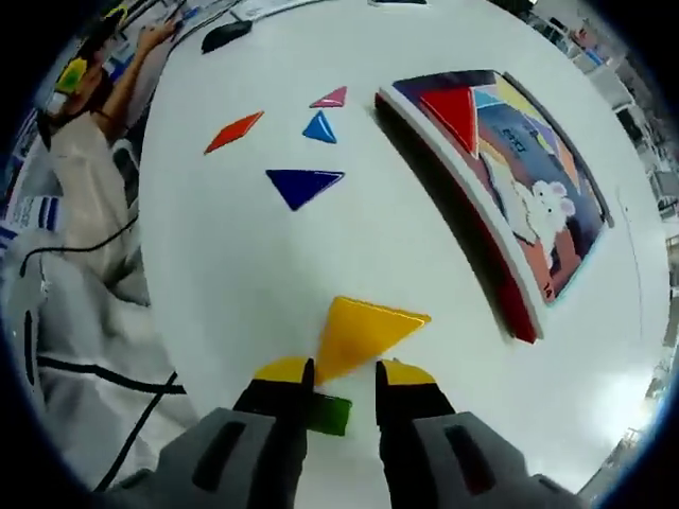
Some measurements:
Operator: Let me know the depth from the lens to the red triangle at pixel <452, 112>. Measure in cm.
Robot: 12.5 cm.
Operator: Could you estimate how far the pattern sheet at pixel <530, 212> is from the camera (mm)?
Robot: 108 mm.
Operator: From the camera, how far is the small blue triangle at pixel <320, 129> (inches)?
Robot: 6.0 in.
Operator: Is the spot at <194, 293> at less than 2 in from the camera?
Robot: Nope.
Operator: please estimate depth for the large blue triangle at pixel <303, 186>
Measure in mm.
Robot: 146 mm.
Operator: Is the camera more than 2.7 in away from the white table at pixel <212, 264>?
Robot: Yep.
